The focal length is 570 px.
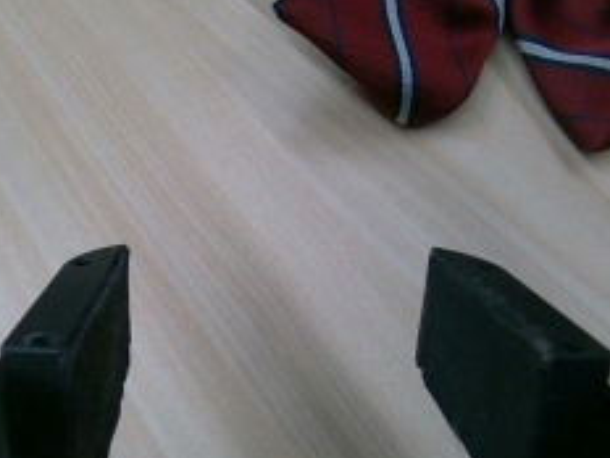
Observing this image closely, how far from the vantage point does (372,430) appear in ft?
0.50

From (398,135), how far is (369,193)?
0.02 m

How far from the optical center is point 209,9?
20.9 cm

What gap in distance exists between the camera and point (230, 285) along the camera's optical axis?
169mm

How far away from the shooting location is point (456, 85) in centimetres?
17.9

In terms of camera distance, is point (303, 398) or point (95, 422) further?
point (303, 398)

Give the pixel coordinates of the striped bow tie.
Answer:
(506, 19)

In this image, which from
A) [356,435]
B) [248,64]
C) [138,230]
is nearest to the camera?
[356,435]

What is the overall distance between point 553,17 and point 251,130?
101mm

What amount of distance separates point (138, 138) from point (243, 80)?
0.04 meters

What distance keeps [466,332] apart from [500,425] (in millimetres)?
14

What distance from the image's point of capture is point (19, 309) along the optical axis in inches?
6.50

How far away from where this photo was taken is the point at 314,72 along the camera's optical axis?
0.649 feet

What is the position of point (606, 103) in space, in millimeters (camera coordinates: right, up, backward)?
(87, 36, -183)

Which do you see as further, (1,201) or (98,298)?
(1,201)

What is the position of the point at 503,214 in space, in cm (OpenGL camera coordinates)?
(5.7, 0.4, -17.8)

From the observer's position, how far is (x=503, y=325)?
0.265ft

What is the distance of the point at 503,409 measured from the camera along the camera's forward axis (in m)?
0.08
